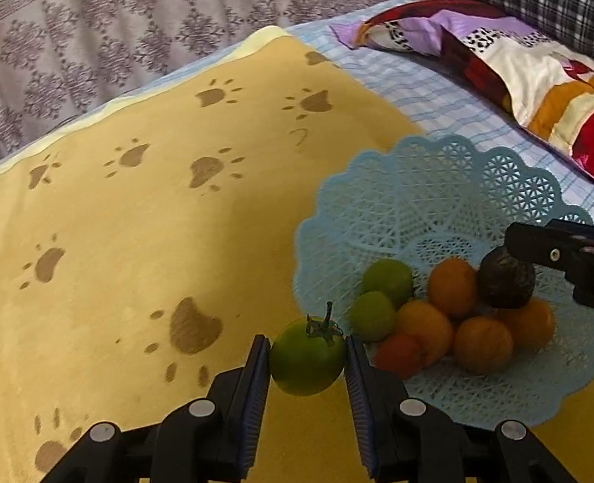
the glossy green tomato seen at (307,357) distance from lens ... 11 cm
the plush yellow blanket seen at (91,248) distance from lens ... 28 cm
the pleated cream curtain seen at (102,35) distance from lens ... 60 cm
point (551,407) distance from lens ... 12 cm
point (223,257) distance from lens ... 26 cm
point (384,146) distance from lens ... 32 cm
distance camera to point (65,206) ... 32 cm
